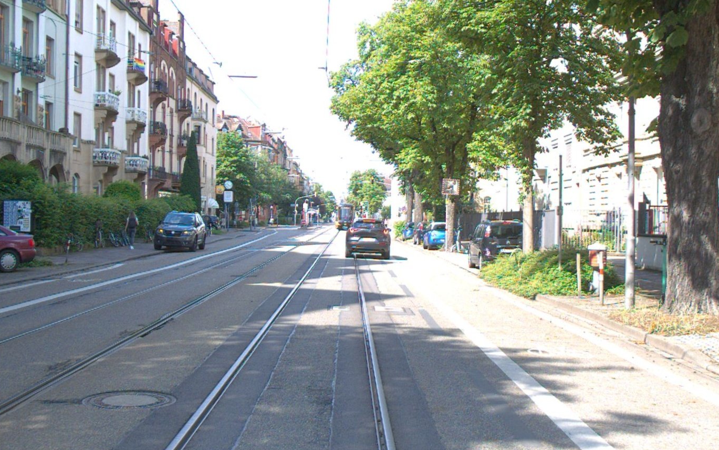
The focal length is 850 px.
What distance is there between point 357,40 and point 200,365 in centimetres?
5251

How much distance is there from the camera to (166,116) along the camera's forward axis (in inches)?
3036

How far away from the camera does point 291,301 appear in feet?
52.5

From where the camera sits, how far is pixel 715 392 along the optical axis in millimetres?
8405

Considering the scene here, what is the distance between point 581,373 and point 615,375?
0.41 meters

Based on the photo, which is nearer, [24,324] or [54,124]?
[24,324]

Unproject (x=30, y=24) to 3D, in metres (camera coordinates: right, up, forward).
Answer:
(-17.03, 9.85, 43.36)

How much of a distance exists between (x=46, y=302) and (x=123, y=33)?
163 feet

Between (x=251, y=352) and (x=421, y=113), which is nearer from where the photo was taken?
(x=251, y=352)

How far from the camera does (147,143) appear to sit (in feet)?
227

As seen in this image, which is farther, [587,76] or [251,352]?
[587,76]

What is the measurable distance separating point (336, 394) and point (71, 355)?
3426mm

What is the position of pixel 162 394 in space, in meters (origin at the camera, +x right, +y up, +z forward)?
(-1.74, -1.42, 7.45)

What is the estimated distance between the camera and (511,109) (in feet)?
79.8

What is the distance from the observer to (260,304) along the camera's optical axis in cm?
1511

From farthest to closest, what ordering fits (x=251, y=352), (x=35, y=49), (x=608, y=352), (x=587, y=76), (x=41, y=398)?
1. (x=35, y=49)
2. (x=587, y=76)
3. (x=608, y=352)
4. (x=251, y=352)
5. (x=41, y=398)

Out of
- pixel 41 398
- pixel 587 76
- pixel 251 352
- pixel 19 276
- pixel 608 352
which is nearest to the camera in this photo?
pixel 41 398

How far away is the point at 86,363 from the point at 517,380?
4451 millimetres

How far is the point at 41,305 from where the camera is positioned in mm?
14592

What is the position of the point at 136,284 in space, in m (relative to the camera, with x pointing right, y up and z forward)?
(-5.11, -1.31, 19.33)

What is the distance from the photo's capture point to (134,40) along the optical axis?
6431 centimetres

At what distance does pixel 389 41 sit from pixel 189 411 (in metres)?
34.8

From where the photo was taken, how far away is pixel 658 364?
10.1 m
